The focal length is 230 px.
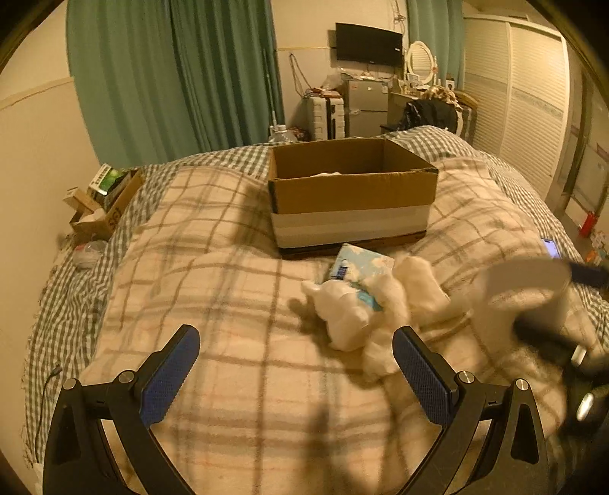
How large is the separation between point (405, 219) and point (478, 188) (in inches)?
8.29

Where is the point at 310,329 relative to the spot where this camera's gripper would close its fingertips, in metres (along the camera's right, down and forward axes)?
(0.013, 0.023, 0.061)

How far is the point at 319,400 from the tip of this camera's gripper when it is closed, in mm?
58

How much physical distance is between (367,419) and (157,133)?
1690mm

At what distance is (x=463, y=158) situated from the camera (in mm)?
380

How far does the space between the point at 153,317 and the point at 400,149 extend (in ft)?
1.337

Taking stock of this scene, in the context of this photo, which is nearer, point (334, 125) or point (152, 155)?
point (152, 155)

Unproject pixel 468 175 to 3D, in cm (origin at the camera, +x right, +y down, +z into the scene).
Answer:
(34.8, -17.1, 35.2)

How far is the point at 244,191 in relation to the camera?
0.387 metres

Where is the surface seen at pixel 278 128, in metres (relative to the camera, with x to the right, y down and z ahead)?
(-0.137, -1.049, 1.648)

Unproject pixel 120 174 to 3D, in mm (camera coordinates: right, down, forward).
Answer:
(-458, -226, 458)

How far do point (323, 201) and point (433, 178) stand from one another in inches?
5.77

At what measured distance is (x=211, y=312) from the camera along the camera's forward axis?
0.593 feet

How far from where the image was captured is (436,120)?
43.09 inches

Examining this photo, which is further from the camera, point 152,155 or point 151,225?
point 152,155

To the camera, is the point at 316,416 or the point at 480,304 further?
the point at 480,304

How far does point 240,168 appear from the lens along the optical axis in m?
0.444

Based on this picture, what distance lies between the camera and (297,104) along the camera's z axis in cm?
193.3

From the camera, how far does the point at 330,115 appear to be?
5.490ft

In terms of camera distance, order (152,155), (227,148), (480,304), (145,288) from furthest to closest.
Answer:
(227,148) → (152,155) → (145,288) → (480,304)

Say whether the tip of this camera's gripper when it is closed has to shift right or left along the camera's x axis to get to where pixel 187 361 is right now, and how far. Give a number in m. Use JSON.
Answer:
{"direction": "left", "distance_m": 0.048}

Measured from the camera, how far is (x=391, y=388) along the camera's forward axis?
0.141 m

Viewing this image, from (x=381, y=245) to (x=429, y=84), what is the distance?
8.839 feet

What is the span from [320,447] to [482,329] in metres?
0.151

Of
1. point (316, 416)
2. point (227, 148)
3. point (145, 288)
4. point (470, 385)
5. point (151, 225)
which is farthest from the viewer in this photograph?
point (227, 148)

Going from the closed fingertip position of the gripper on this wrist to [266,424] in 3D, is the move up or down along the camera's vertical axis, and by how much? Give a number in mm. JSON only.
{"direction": "down", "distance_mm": 60}

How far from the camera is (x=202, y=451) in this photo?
0.302ft
